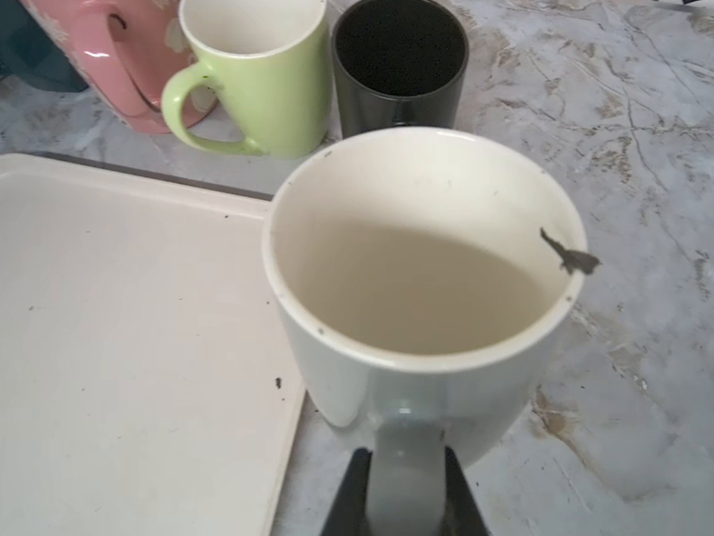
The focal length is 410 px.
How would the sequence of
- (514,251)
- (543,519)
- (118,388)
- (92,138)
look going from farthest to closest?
1. (92,138)
2. (118,388)
3. (543,519)
4. (514,251)

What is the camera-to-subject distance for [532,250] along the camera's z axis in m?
0.110

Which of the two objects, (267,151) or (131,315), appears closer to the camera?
(131,315)

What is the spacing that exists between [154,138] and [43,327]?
0.142 meters

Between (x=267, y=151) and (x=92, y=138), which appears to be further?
(x=92, y=138)

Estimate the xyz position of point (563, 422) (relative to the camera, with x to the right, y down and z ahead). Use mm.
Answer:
(125, 86, 242)

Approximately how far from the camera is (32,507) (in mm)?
247

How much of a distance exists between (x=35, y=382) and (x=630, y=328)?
369mm

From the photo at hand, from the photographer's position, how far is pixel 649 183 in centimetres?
29.3

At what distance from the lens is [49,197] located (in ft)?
1.033

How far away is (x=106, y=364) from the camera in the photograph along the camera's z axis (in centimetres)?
27.1

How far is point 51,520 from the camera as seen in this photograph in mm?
244

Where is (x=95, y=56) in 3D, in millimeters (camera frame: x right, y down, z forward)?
(-132, -102, 220)

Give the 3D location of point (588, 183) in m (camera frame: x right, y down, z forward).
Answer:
(0.179, -0.061, 0.296)

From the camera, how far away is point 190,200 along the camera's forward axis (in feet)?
0.999

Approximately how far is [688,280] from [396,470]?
0.296 meters

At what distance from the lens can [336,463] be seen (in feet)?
0.801

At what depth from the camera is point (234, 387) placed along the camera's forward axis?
26.0 cm

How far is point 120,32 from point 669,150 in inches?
15.45

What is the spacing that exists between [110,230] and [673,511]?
1.268 ft

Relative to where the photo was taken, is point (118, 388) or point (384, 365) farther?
point (118, 388)

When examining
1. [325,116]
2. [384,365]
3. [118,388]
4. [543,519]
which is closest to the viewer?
[384,365]

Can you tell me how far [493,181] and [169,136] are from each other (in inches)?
11.50
